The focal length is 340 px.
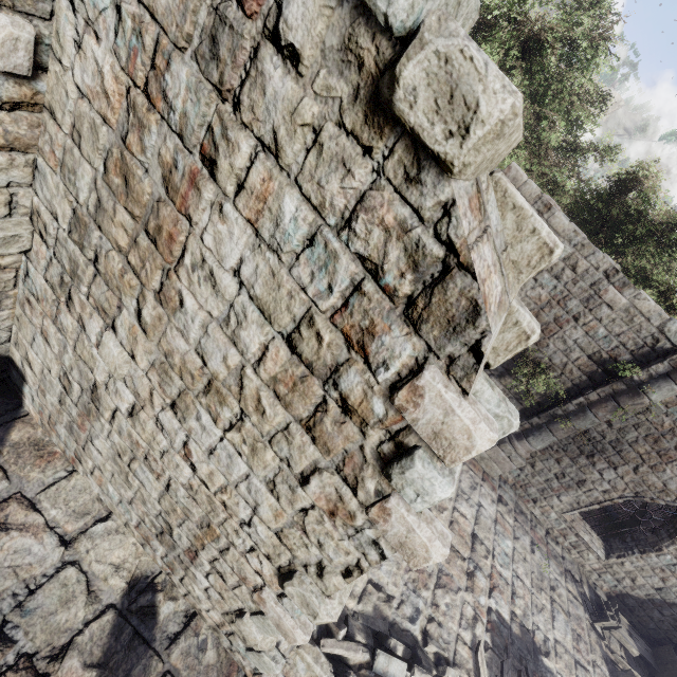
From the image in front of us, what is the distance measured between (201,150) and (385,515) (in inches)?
110

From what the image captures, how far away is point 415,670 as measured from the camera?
20.0 feet

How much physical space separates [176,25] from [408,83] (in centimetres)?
161

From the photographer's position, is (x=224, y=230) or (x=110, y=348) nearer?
(x=224, y=230)

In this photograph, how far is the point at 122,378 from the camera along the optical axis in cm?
356

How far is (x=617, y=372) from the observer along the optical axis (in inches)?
387

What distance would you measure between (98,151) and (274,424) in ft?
8.49

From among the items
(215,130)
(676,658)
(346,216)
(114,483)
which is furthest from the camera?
(676,658)

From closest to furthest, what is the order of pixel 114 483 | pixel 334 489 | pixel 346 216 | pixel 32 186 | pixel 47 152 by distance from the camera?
pixel 346 216, pixel 334 489, pixel 47 152, pixel 32 186, pixel 114 483

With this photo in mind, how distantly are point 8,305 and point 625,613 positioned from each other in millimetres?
19423

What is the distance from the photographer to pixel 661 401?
9.24 m

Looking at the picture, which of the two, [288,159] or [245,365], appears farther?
[245,365]

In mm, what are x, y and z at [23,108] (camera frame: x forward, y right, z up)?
(2746, -2553, 1866)

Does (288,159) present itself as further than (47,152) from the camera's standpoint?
No

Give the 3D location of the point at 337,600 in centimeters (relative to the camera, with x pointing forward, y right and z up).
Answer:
(333, -1, -258)

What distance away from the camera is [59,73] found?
8.60 feet

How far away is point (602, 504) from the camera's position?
11.2 m

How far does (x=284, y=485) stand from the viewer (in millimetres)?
2904

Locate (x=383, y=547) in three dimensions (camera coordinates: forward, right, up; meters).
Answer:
(2.61, 0.35, -1.61)

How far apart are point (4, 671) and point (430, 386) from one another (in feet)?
19.1

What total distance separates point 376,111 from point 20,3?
2.70 meters

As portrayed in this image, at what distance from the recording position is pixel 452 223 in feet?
5.31

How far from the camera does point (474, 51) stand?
1309mm
